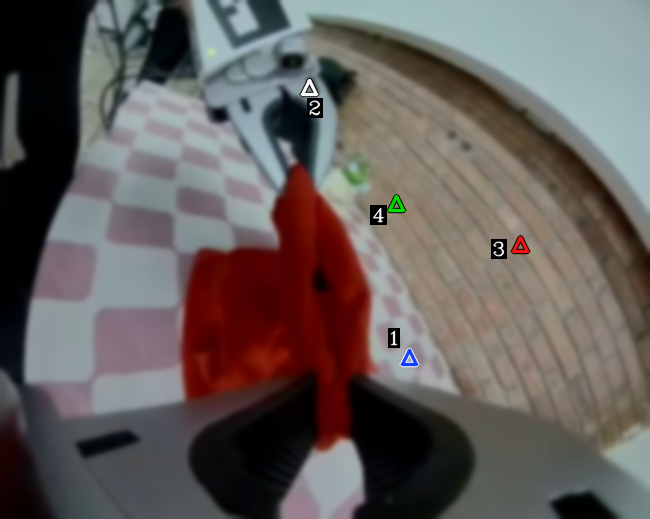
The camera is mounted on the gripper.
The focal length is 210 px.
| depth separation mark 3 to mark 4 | 0.286 metres |
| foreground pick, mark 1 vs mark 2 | mark 2 |
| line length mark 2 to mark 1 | 0.529 metres |
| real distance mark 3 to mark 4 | 0.435 metres |
